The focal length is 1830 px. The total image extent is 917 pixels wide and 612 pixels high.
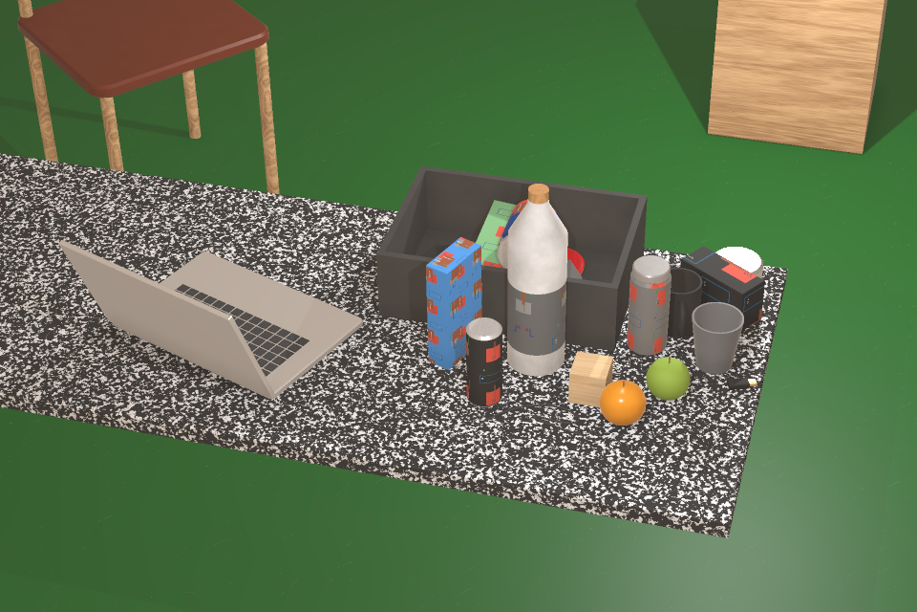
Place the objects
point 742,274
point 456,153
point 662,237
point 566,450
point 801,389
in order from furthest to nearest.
point 456,153 → point 662,237 → point 801,389 → point 742,274 → point 566,450

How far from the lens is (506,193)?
300.9 centimetres

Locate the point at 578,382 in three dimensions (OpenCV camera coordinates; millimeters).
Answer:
(177, 112, 2702)

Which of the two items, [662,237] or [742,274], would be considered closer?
[742,274]

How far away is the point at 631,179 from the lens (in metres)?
4.374

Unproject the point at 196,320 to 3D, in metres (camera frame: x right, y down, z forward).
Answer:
(-0.381, 0.022, 2.652)

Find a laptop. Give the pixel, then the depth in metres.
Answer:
(211, 335), 2.665 metres

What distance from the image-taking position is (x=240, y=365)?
2701mm

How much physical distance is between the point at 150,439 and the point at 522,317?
1.191 m

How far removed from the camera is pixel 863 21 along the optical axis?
423.7cm

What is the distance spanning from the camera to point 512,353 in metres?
2.780

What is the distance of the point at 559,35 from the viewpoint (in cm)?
494.2

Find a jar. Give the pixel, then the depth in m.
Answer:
(649, 305), 2.751 m

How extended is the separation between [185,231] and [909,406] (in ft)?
5.034

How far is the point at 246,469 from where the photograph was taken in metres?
3.570

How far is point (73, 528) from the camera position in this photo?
11.299ft

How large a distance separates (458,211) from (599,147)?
58.73 inches

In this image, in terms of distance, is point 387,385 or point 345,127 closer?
point 387,385

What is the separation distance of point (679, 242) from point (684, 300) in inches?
53.98
